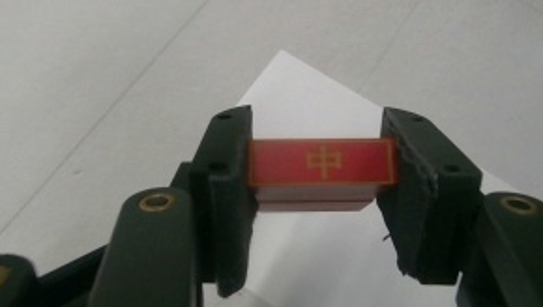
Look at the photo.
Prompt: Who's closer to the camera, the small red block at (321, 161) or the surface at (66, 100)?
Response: The small red block at (321, 161).

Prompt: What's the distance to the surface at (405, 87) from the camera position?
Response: Around 8.0 inches.

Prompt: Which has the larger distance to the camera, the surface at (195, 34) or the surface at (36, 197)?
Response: The surface at (195, 34).

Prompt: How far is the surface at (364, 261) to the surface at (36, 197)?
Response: Around 5.6 inches.

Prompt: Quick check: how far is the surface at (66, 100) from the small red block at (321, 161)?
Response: Around 5.8 inches.

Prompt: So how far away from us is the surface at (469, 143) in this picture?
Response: Around 7.6 inches.

